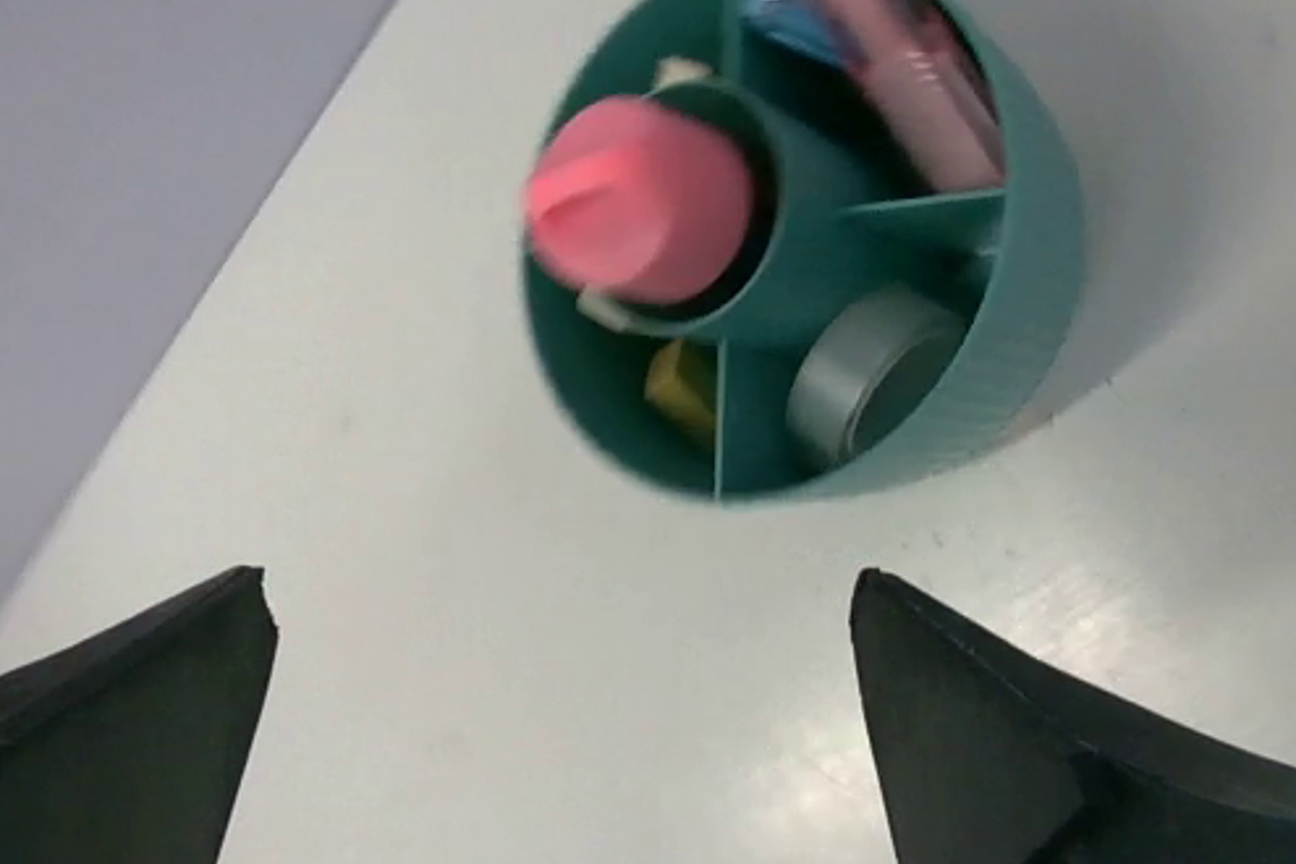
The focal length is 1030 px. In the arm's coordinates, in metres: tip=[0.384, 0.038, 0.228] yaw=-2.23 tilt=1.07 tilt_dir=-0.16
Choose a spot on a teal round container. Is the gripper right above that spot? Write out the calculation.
Teal round container: at (1011, 310)
Going straight down, the gripper lands at: (1049, 535)
Offset right in the picture ≈ 0.017 m (as if seen from straight overhead; perspective puts the point's pixel left of the landing spot)
Offset up in the picture ≈ 0.056 m
Picture right, in the arm's axes = (cos(yaw), sin(yaw)) = (cos(-2.23), sin(-2.23)) = (-0.612, -0.790)
Picture up, in the arm's axes = (-sin(yaw), cos(yaw)) = (0.790, -0.612)
Move = offset right × picture right + offset up × picture up = 0.017 × (-0.612, -0.790) + 0.056 × (0.790, -0.612) = (0.034, -0.048) m
New position = tip + move = (0.384, 0.038) + (0.034, -0.048) = (0.418, -0.010) m
Length of the move = √(0.034² + (-0.048)²) = 0.059 m
Lined up (within 0.02 m)? 0.059 ≥ 0.02, so no
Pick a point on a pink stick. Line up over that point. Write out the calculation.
Pink stick: at (891, 32)
Going straight down, the gripper lands at: (1049, 535)
Offset right in the picture ≈ -0.005 m
Offset up in the picture ≈ 0.122 m
Picture right, in the arm's axes = (cos(yaw), sin(yaw)) = (cos(-2.23), sin(-2.23)) = (-0.612, -0.790)
Picture up, in the arm's axes = (-sin(yaw), cos(yaw)) = (0.790, -0.612)
Move = offset right × picture right + offset up × picture up = -0.005 × (-0.612, -0.790) + 0.122 × (0.790, -0.612) = (0.099, -0.071) m
New position = tip + move = (0.384, 0.038) + (0.099, -0.071) = (0.483, -0.033) m
Length of the move = √(0.099² + (-0.071)²) = 0.122 m
Lined up to begin with (within 0.02 m)? 0.122 ≥ 0.02, so no
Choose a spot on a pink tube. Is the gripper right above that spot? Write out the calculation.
Pink tube: at (637, 205)
Going straight down, the gripper lands at: (1049, 535)
Offset right in the picture ≈ -0.031 m
Offset up in the picture ≈ 0.074 m
Picture right, in the arm's axes = (cos(yaw), sin(yaw)) = (cos(-2.23), sin(-2.23)) = (-0.612, -0.790)
Picture up, in the arm's axes = (-sin(yaw), cos(yaw)) = (0.790, -0.612)
Move = offset right × picture right + offset up × picture up = -0.031 × (-0.612, -0.790) + 0.074 × (0.790, -0.612) = (0.077, -0.021) m
New position = tip + move = (0.384, 0.038) + (0.077, -0.021) = (0.461, 0.017) m
Length of the move = √(0.077² + (-0.021)²) = 0.080 m
Lined up (within 0.02 m)? 0.080 ≥ 0.02, so no
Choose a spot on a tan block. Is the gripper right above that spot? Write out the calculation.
Tan block: at (682, 388)
Going straight down, the gripper lands at: (1049, 535)
Offset right in the picture ≈ -0.088 m
Offset up in the picture ≈ 0.045 m
Picture right, in the arm's axes = (cos(yaw), sin(yaw)) = (cos(-2.23), sin(-2.23)) = (-0.612, -0.790)
Picture up, in the arm's axes = (-sin(yaw), cos(yaw)) = (0.790, -0.612)
Move = offset right × picture right + offset up × picture up = -0.088 × (-0.612, -0.790) + 0.045 × (0.790, -0.612) = (0.089, 0.042) m
New position = tip + move = (0.384, 0.038) + (0.089, 0.042) = (0.473, 0.080) m
Length of the move = √(0.089² + 0.042²) = 0.098 m
Lined up (within 0.02 m)? 0.098 ≥ 0.02, so no
